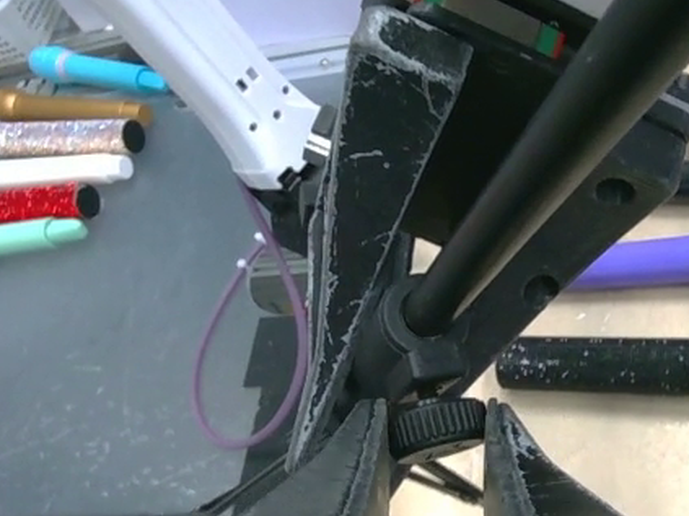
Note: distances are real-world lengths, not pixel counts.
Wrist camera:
- range the point at (176, 495) to the point at (235, 437): 6 centimeters.
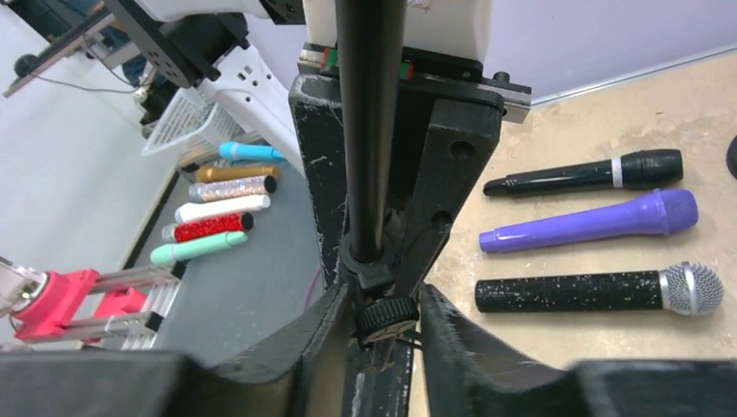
- range the point at (504, 253) to the point at (691, 33): 44 centimeters.
